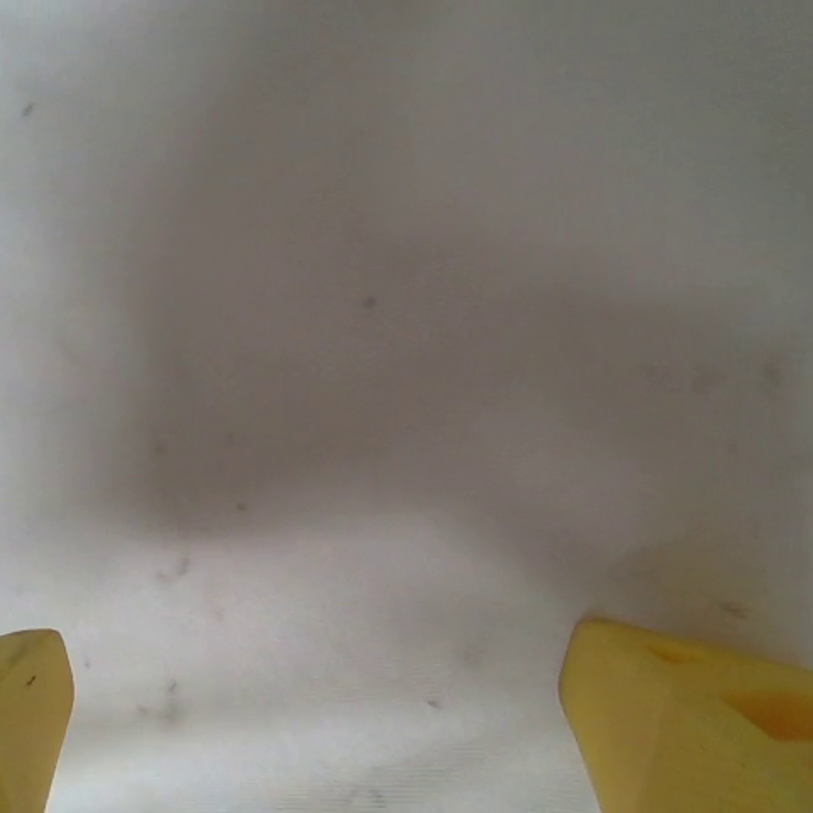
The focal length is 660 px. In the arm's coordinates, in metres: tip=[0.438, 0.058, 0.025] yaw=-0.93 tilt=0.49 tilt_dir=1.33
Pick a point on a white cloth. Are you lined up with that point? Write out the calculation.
White cloth: pixel (300, 354)
Spot straight below the gripper: (343, 630)
Offset right in the image ≈ -0.006 m
Offset up in the image ≈ 0.043 m
Image right, in the arm's axes = (cos(yaw), sin(yaw)) = (cos(-0.93), sin(-0.93)) = (0.598, -0.802)
Image up, in the arm's axes = (-sin(yaw), cos(yaw)) = (0.802, 0.598)
Move = offset right × image right + offset up × image up = -0.006 × (0.598, -0.802) + 0.043 × (0.802, 0.598) = (0.031, 0.031) m
New position = tip + move = (0.438, 0.058) + (0.031, 0.031) = (0.469, 0.089) m
Distance to move = √(0.031² + 0.031²) = 0.044 m
Lined up (within 0.02 m)? 0.044 ≥ 0.02, so no
